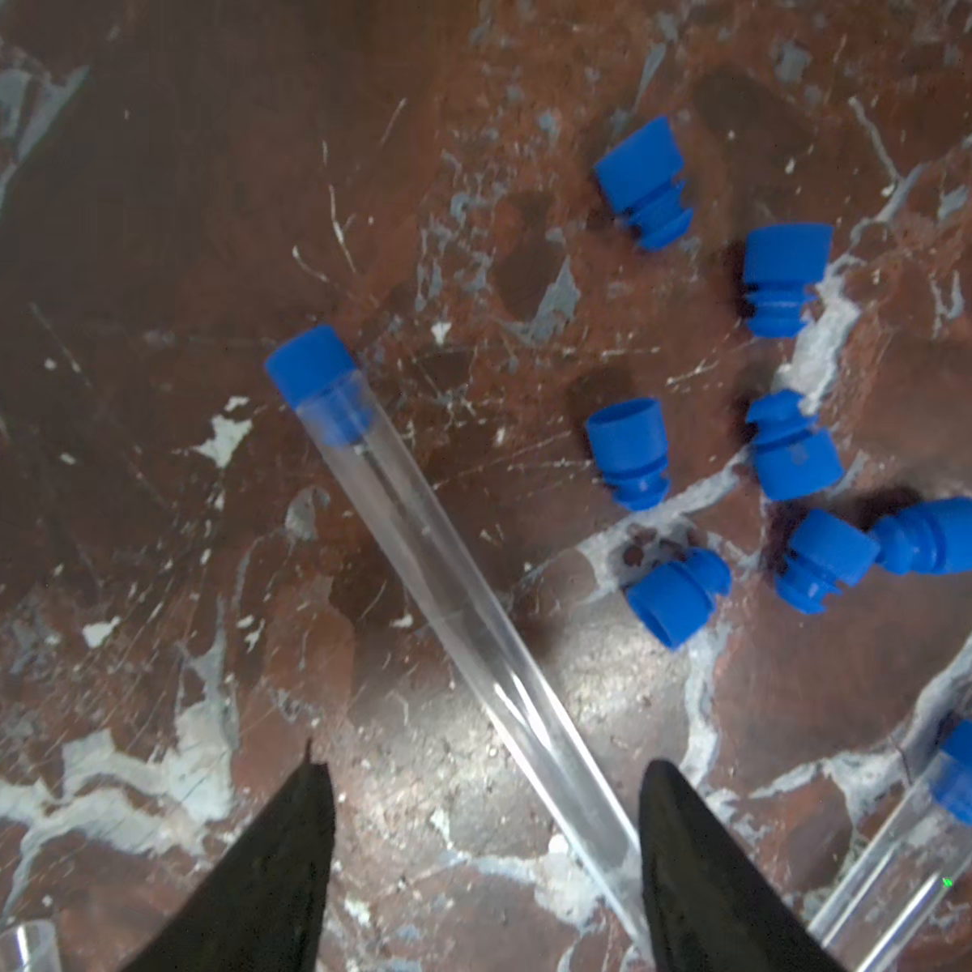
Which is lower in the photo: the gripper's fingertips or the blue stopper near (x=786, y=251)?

the gripper's fingertips

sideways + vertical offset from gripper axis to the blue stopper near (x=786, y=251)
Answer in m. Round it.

right: 0.06 m; up: 0.08 m

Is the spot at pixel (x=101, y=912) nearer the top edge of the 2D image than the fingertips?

no

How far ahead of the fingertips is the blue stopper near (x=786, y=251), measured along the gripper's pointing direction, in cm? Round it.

5 cm

